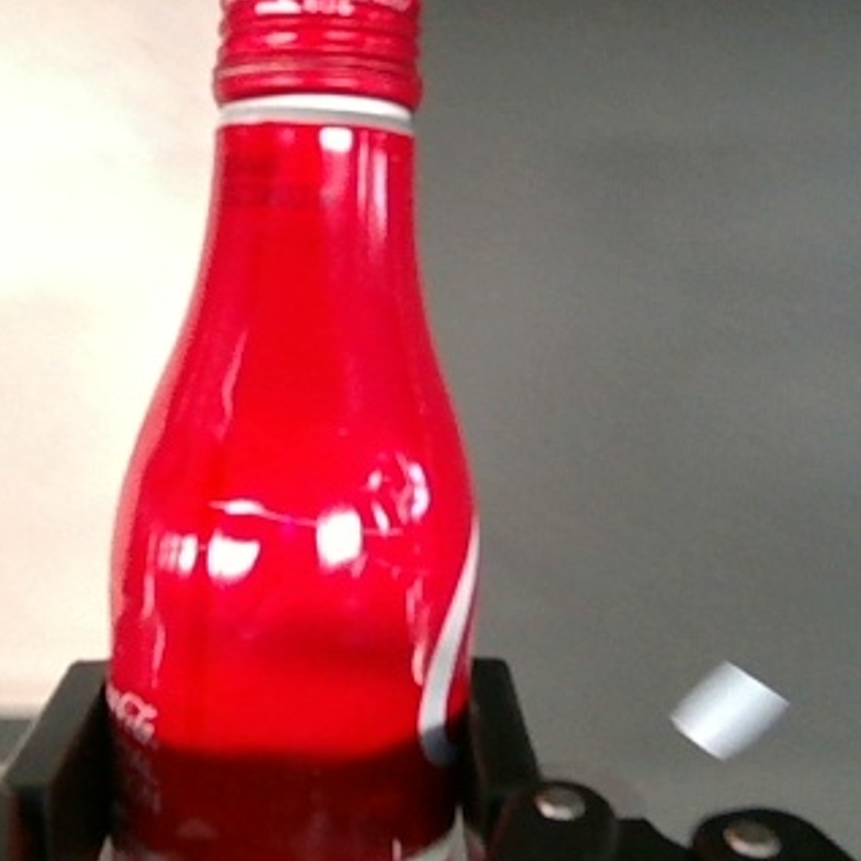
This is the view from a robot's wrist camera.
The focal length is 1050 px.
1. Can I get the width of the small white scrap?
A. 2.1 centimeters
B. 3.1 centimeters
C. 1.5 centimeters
B
